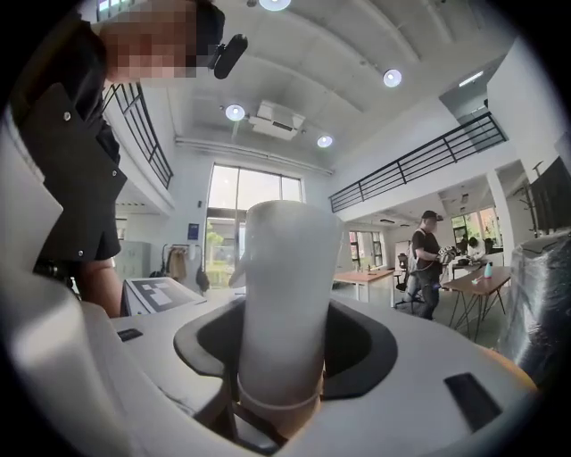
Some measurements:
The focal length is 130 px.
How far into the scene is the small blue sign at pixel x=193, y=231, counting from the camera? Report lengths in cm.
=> 436.6 cm
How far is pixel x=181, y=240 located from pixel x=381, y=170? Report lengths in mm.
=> 8206 mm
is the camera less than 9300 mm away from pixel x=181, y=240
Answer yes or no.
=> yes
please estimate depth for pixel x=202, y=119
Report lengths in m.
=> 4.336 m
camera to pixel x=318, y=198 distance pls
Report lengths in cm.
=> 723.6 cm
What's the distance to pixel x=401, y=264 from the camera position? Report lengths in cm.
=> 683.9 cm
